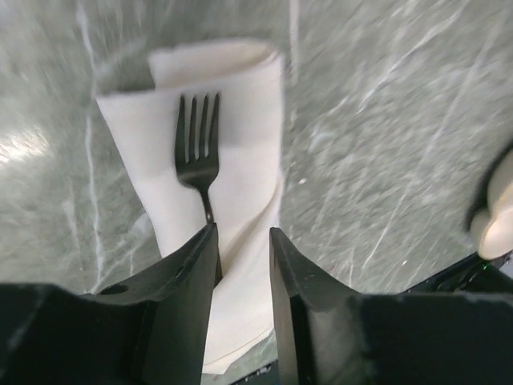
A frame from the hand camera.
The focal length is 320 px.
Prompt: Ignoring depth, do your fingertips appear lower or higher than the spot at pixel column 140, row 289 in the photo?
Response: The fingertips are higher in the photo.

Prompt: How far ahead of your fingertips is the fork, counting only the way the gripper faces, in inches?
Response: Estimated 1.9in.

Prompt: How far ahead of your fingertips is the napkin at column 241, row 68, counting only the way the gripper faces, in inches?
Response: Estimated 2.8in.

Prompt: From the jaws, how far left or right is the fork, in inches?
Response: 1.1in to the left, more or less.

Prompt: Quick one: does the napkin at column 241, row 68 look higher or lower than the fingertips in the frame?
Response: The napkin at column 241, row 68 is higher in the frame.

